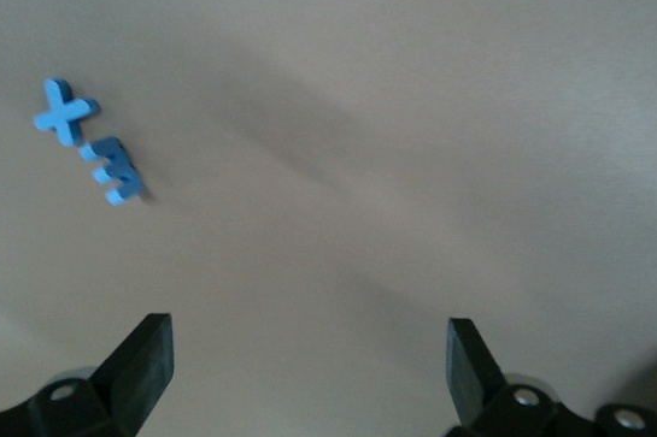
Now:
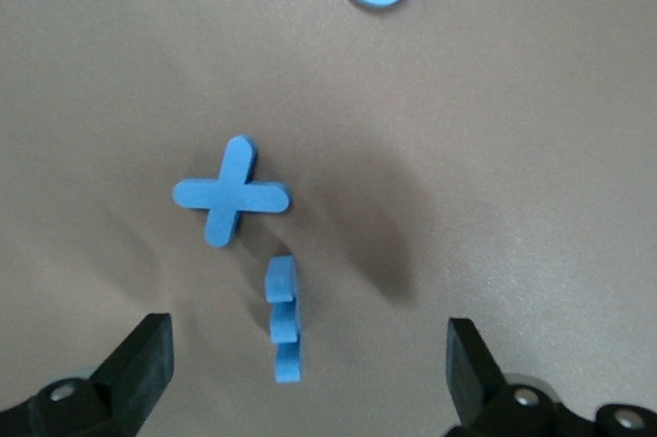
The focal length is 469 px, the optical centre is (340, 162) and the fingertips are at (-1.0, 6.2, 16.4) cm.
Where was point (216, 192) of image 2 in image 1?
[52, 115]
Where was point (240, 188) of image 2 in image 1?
[63, 107]
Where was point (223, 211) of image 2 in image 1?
[62, 124]
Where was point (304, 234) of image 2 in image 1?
[113, 121]
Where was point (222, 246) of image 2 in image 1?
[72, 144]
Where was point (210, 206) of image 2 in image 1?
[55, 124]
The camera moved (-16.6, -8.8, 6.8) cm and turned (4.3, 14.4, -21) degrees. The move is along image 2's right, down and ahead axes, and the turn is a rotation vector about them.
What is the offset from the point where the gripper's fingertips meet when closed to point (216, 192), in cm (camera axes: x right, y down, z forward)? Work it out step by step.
In image 1: (52, 115)
Lens distortion: small
Without the rotation = (52, 115) rotated by (-4.3, -14.4, 21) degrees = (-95, 0)
Parallax in x = -95 - 216 = -311 px
Pixels from centre = -95 - 340 = -435 px
Depth = (focal length · move right - pixels from centre · move ahead) / parallax = (469 · (-16.6) - (-435) · 6.8) / (-311) = (-7785.4 - (-2958)) / (-311) = -4827.4 / (-311) = 15.5 cm
Right of the camera = (x - centre x) · depth / focal length = (216 - 340) · 15.5 / 469 = -4.1 cm
Down from the camera = (y - centre y) · depth / focal length = (192 - 162) · 15.5 / 469 = 1.0 cm
Offset = (right, down, depth) - fingertips = (-4.1, 1.0, 15.5) - (-1.0, 6.2, 16.4) = (-3.1, -5.2, -0.9) cm
If I closed now, would that point be between the fingertips? no
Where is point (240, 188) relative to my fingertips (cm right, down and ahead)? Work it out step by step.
In image 1: (63, 107)
Lens distortion: small
Without the rotation = (63, 107) rotated by (-4.3, -14.4, 21) degrees = (-76, -3)
Parallax in x = -76 - 240 = -316 px
Pixels from centre = -76 - 340 = -416 px
Depth = (focal length · move right - pixels from centre · move ahead) / parallax = (469 · (-16.6) - (-416) · 6.8) / (-316) = (-7785.4 - (-2828.8)) / (-316) = -4956.6 / (-316) = 15.7 cm
Right of the camera = (x - centre x) · depth / focal length = (240 - 340) · 15.7 / 469 = -3.3 cm
Down from the camera = (y - centre y) · depth / focal length = (188 - 162) · 15.7 / 469 = 0.9 cm
Offset = (right, down, depth) - fingertips = (-3.3, 0.9, 15.7) - (-1.0, 6.2, 16.4) = (-2.3, -5.3, -0.7) cm
If I closed now, would that point be between the fingertips? no
